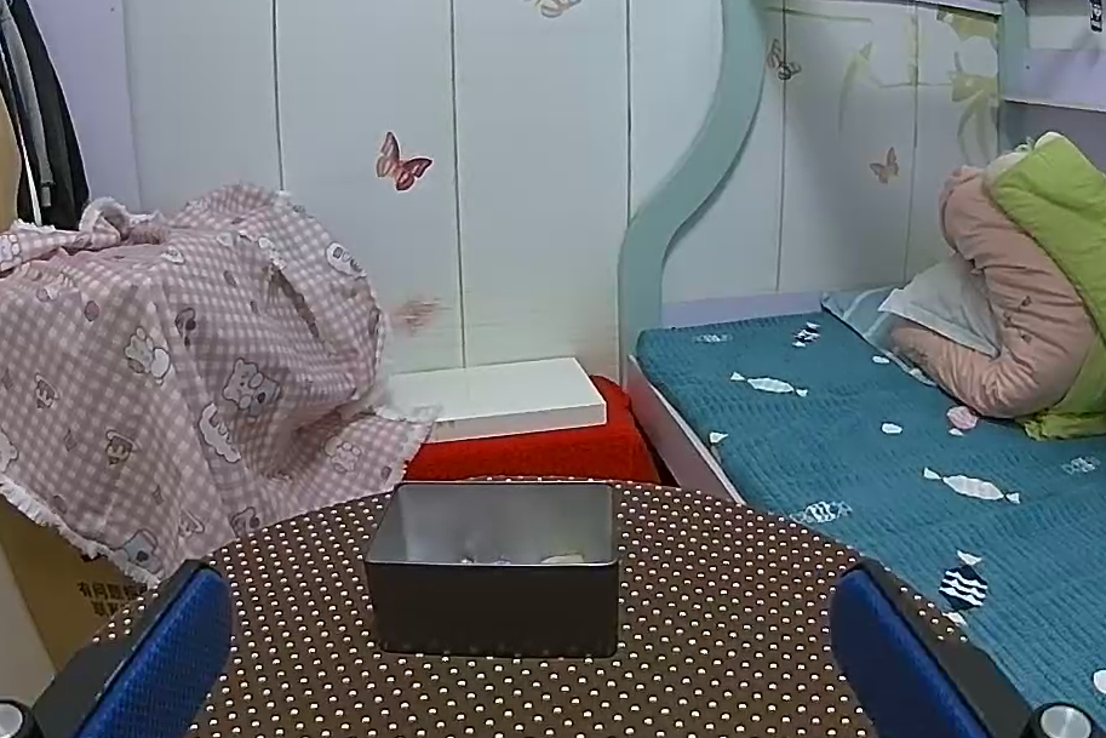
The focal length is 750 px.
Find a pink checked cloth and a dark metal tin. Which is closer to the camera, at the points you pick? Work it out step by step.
Pink checked cloth: pixel (168, 370), depth ≈ 90.8 cm
Dark metal tin: pixel (492, 584), depth ≈ 39.5 cm
Compare the depths: 39.5 < 90.8
Closer to the camera: dark metal tin
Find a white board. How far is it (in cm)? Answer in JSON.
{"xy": [520, 418], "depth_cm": 151.7}
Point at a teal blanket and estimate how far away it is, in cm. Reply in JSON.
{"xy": [1076, 539], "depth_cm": 85.6}
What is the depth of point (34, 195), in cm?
120.3
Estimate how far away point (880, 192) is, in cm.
177.5
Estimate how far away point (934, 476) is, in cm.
108.3
